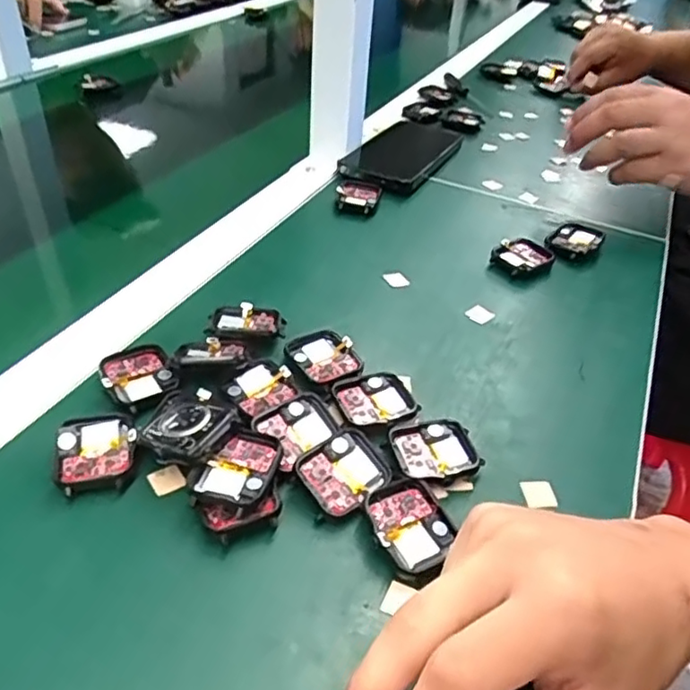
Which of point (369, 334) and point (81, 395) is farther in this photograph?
point (369, 334)

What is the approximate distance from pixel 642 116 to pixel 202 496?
47.8 centimetres

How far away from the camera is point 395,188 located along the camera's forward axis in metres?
0.568

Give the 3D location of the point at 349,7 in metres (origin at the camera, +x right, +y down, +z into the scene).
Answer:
(0.004, -0.280, 0.514)

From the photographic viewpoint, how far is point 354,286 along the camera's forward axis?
0.454 m

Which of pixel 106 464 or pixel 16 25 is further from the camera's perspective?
pixel 16 25

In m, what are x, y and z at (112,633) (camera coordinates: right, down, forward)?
(-0.093, 0.115, 0.247)

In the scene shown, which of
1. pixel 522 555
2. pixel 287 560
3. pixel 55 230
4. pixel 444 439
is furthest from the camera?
pixel 55 230

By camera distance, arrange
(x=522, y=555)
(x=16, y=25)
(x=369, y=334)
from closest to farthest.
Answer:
(x=522, y=555) < (x=369, y=334) < (x=16, y=25)

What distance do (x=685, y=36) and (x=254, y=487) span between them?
0.970m

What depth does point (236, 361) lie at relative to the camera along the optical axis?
13.68 inches

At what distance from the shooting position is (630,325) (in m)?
0.438

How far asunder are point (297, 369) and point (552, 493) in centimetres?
15.2

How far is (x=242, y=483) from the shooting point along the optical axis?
0.944 feet

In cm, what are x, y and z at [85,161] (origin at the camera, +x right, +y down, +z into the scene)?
(-54.0, -38.2, 129.1)

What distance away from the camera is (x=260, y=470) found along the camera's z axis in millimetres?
295

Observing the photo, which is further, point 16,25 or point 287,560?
point 16,25

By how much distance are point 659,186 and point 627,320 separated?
18.1 cm

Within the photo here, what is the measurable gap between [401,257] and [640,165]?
0.234 m

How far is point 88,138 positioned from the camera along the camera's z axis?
1.268m

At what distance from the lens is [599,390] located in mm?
387

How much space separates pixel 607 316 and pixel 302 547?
279mm

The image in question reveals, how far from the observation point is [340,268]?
0.466 m
